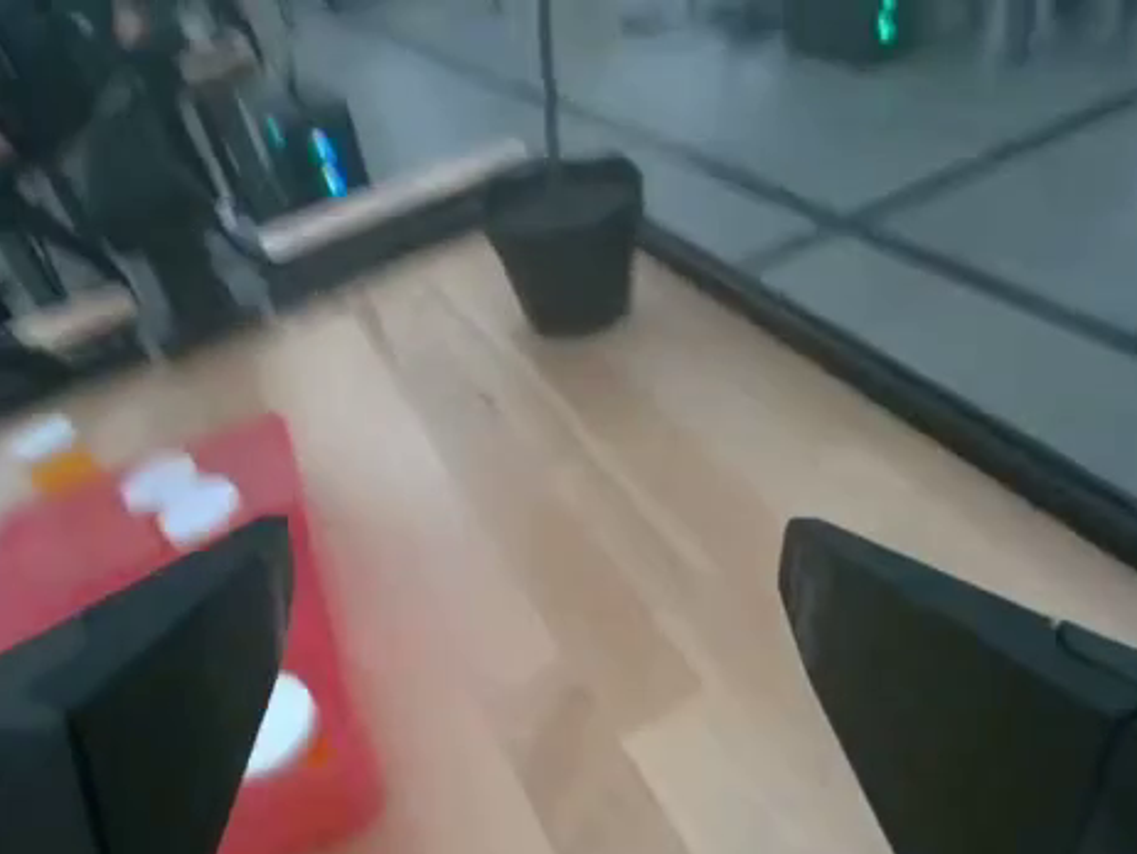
Would you say the black pot seen at [559, 217] is wider than 20 cm? Return a boolean.
=> false
what depth is the white cap seen at [286, 729] at
I need it in cm. A rough figure will do. Just the number.
=> 32
Looking at this photo, what's the depth of the black pot seen at [559, 217], in cm? A rough figure will do. Just the number.
=> 56
